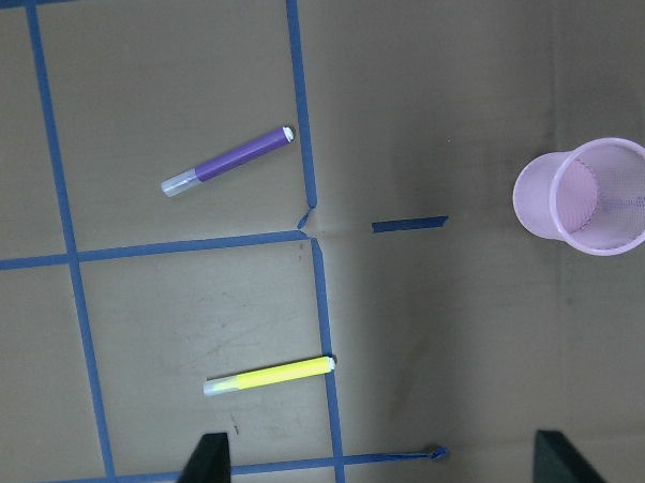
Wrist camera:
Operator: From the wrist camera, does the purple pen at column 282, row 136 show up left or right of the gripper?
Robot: Left.
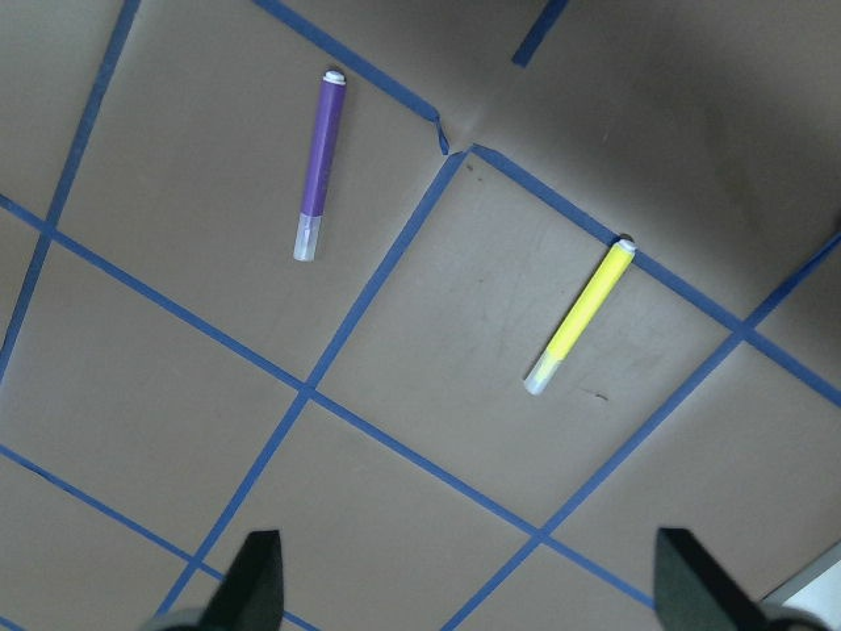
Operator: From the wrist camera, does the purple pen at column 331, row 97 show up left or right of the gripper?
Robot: Left.
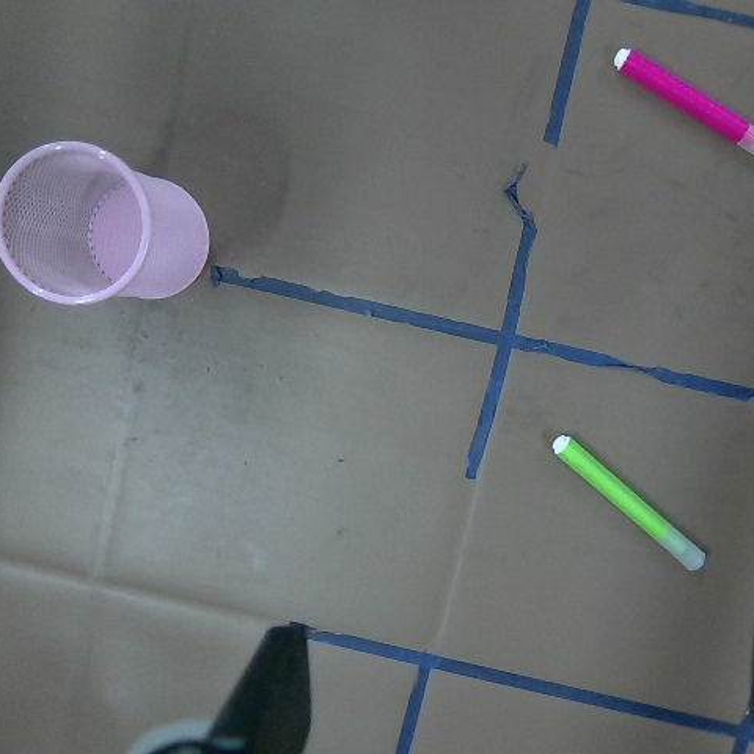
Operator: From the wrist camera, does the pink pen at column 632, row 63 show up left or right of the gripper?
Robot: Right.
